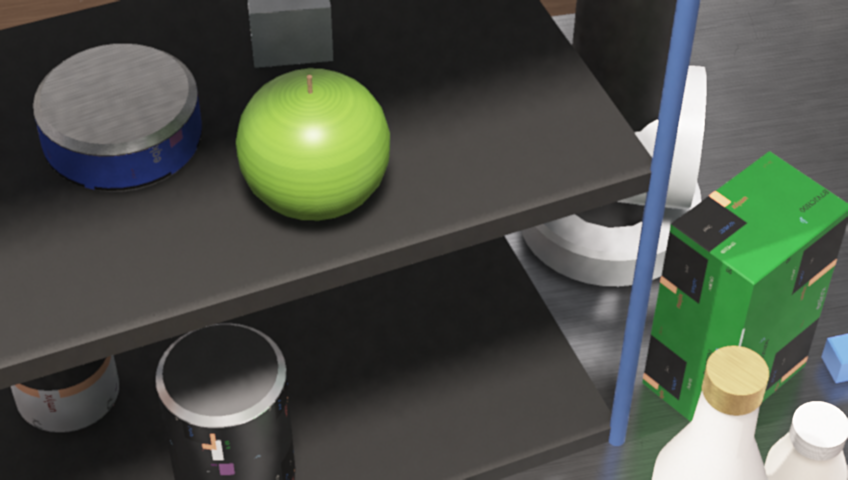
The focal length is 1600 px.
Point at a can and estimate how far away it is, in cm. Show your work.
Location: (226, 406)
Edge pixels: (161, 410), (288, 398)
Size in the image = √((288 - 161)² + (410 - 398)²) = 128 px
Real size ≈ 7.2 cm
Distance from the camera = focal length × real size / size in the image = 1600 × 7.2 / 128 = 90.0 cm
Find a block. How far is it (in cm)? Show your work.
Location: (290, 31)
Edge pixels: (251, 34), (331, 27)
Size in the image = √((331 - 251)² + (34 - 27)²) = 80 px
Real size ≈ 4.4 cm
Distance from the camera = focal length × real size / size in the image = 1600 × 4.4 / 80 = 88.0 cm
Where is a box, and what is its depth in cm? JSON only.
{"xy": [744, 279], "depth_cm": 91.9}
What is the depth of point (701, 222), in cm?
94.6
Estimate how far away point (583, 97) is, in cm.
88.6
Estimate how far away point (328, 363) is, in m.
1.053
